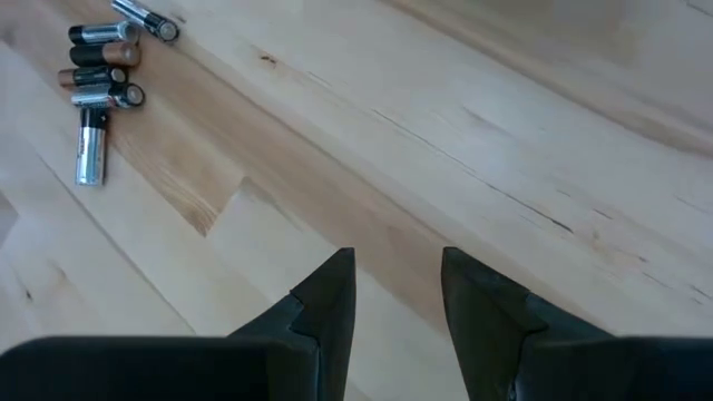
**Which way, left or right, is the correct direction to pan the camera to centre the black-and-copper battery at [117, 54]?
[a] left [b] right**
a

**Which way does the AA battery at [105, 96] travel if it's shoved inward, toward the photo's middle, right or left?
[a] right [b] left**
a

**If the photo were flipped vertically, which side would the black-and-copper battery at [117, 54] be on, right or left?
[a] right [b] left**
b

